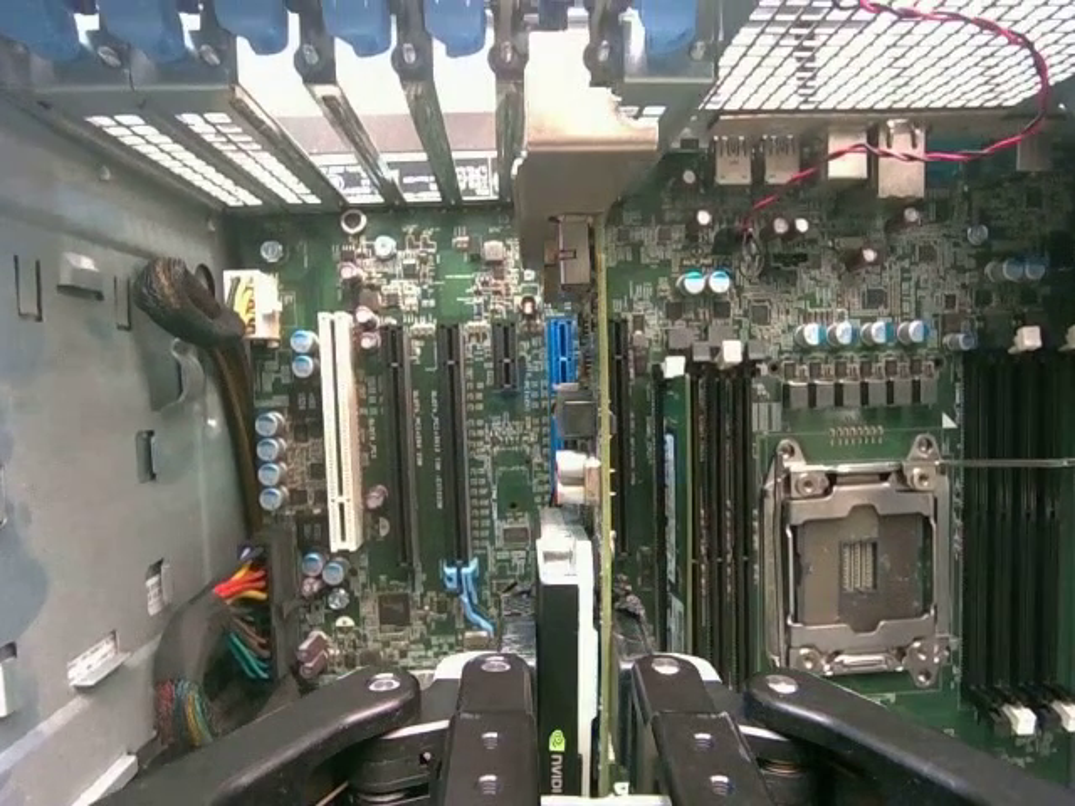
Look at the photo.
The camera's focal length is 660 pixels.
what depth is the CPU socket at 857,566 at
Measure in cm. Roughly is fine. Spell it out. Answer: Twenty-six centimetres.
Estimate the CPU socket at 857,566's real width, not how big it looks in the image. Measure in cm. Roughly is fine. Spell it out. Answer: Eight centimetres.
